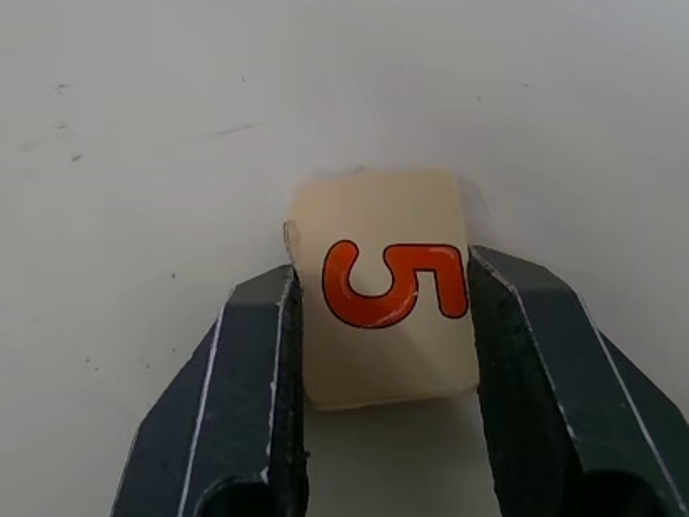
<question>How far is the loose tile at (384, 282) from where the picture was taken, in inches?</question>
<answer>3.9 inches or so.</answer>
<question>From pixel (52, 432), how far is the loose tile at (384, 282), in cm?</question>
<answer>The distance is about 5.3 centimetres.</answer>
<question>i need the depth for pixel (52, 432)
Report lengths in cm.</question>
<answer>Its depth is about 9.2 centimetres.</answer>
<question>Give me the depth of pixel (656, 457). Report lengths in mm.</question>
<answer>Approximately 62 millimetres.</answer>
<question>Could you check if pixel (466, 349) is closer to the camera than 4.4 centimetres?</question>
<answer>nope</answer>
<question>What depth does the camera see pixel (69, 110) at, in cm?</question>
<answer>11.6 centimetres or so.</answer>
